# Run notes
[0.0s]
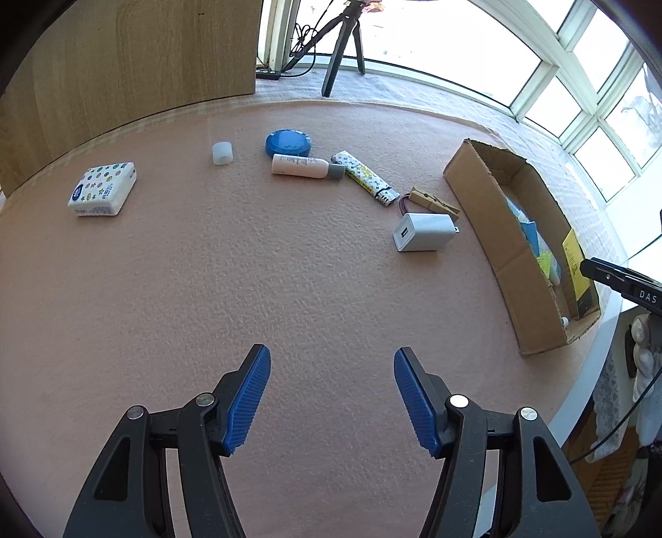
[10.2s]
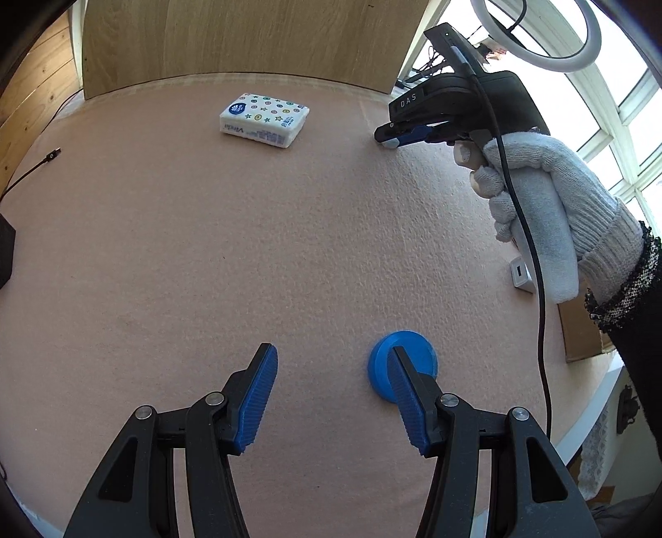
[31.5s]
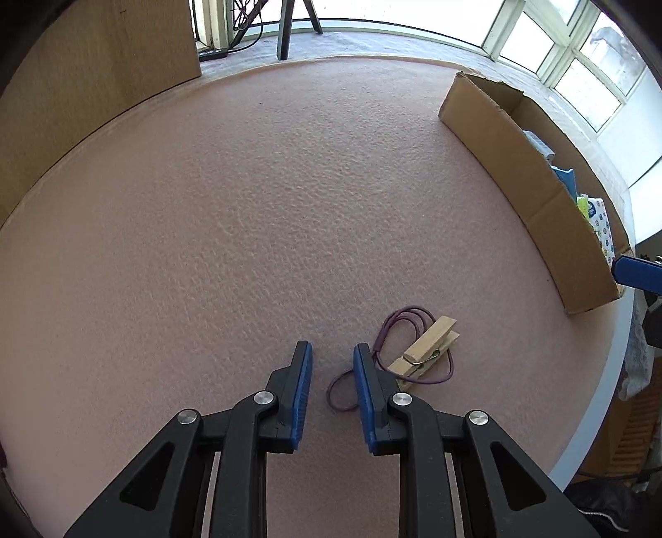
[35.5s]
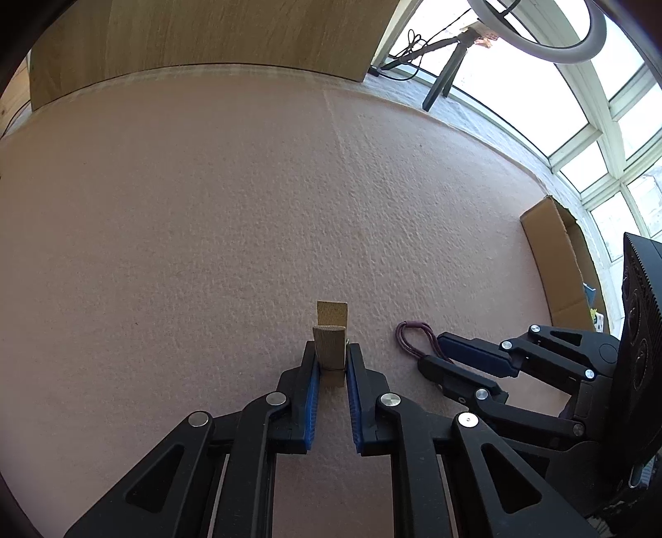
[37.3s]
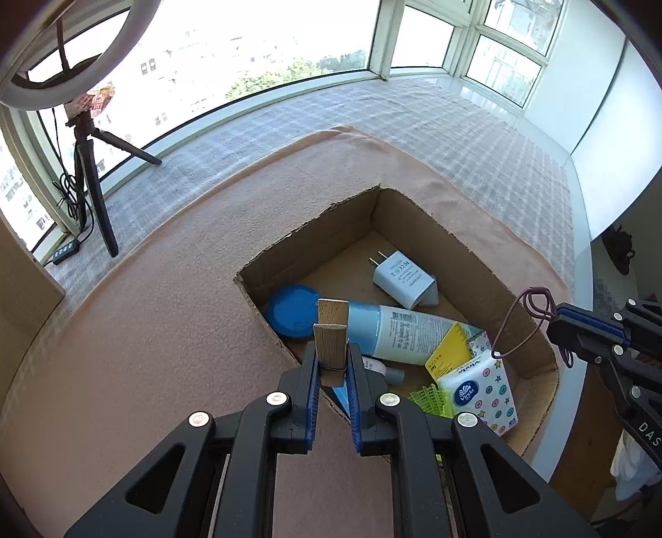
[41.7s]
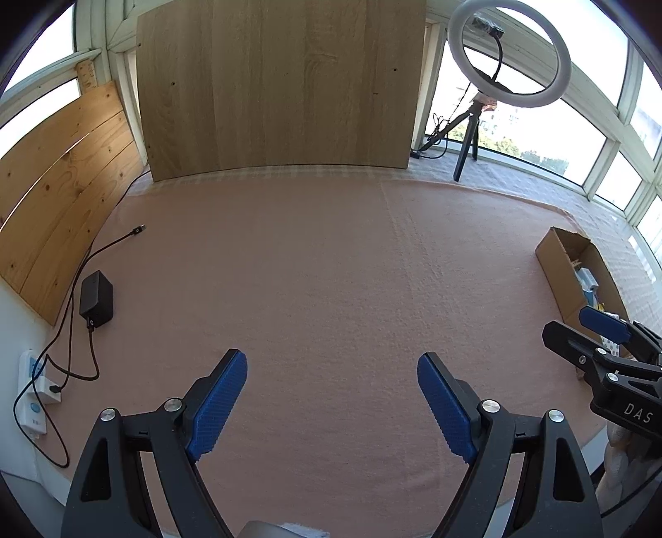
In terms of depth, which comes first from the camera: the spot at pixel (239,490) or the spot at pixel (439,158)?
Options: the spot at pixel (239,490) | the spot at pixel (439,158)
the spot at pixel (239,490)

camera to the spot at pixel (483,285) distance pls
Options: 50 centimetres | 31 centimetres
31 centimetres

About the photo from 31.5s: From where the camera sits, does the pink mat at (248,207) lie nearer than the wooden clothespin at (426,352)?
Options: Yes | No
No

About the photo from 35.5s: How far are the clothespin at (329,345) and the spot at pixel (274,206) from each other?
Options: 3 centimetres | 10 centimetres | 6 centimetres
10 centimetres

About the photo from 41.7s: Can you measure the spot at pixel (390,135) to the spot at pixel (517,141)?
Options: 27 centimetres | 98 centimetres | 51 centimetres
51 centimetres

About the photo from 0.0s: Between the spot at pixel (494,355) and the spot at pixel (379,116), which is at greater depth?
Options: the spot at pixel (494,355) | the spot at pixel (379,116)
the spot at pixel (379,116)

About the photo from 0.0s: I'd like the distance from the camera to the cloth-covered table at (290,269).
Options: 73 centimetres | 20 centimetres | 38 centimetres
20 centimetres

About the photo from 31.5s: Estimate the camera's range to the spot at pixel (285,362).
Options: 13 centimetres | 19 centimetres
13 centimetres

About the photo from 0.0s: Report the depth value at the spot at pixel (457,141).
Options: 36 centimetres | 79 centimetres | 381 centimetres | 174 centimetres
36 centimetres

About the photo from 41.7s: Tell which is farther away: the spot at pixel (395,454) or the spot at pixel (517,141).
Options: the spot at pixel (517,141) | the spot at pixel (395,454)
the spot at pixel (517,141)

